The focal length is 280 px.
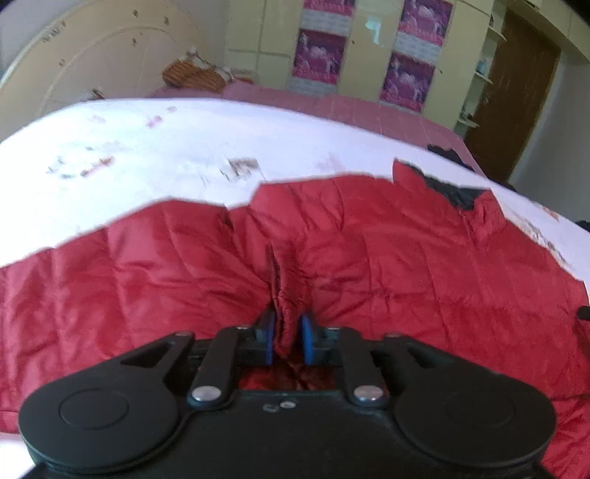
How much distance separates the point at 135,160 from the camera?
0.281m

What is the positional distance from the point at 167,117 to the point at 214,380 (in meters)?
0.426

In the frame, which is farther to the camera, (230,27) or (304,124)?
(230,27)

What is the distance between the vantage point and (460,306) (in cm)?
17.8

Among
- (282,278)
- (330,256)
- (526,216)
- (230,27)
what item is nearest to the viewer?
(282,278)

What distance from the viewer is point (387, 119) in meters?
1.388

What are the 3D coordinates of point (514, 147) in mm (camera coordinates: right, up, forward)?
(2476, 1116, 2114)

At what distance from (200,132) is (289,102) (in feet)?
4.078

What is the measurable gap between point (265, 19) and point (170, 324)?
2.342 metres

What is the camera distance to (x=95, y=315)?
0.445 ft

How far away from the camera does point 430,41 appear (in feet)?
4.769

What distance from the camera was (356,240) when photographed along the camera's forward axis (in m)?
0.203

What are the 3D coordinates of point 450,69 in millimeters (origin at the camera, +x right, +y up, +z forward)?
(1284, 1437, 1569)

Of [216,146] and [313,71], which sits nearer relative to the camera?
[216,146]

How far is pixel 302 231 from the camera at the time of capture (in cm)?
20.8

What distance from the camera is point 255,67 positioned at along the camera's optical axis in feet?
6.228

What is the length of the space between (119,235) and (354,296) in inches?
6.83

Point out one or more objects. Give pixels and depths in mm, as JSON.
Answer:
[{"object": "headboard", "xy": [92, 59], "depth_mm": 669}, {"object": "white floral bed sheet", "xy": [184, 147], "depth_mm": 311}, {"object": "red quilted jacket", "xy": [368, 265], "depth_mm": 189}]
